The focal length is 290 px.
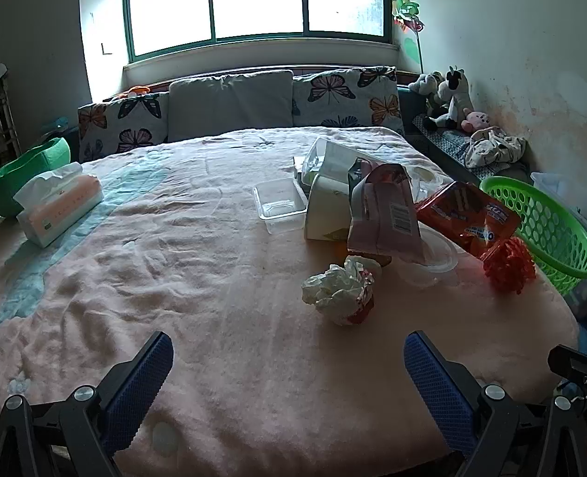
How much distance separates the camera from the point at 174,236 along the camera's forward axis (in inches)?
13.02

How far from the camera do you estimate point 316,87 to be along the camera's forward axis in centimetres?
118.8

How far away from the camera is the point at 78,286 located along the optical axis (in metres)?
0.26

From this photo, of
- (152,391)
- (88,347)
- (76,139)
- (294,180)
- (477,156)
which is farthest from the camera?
(76,139)

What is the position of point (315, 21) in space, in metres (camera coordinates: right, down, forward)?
(0.181, -1.669, 1.731)

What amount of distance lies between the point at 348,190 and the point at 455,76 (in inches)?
53.05

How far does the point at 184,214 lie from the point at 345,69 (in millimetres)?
1202

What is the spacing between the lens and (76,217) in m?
0.38

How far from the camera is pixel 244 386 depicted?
0.18m

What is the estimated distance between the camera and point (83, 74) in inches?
43.36

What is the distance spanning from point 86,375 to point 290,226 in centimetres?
27.0

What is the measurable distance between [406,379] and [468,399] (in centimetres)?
13.4

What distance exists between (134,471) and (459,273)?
1.117 ft

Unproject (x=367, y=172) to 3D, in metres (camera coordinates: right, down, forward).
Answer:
(0.071, -0.064, 0.264)

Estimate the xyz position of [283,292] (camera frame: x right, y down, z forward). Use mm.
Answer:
(-8, 48, 254)

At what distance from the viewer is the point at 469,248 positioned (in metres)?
0.24

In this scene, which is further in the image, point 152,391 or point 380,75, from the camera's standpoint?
point 380,75

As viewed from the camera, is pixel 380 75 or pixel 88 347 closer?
pixel 88 347

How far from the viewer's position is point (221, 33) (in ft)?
5.59

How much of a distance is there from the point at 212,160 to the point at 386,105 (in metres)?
1.07

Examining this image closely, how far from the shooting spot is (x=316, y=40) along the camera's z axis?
5.559ft

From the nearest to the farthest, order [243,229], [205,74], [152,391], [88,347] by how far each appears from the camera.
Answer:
[152,391] < [88,347] < [243,229] < [205,74]

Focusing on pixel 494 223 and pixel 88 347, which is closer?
pixel 88 347
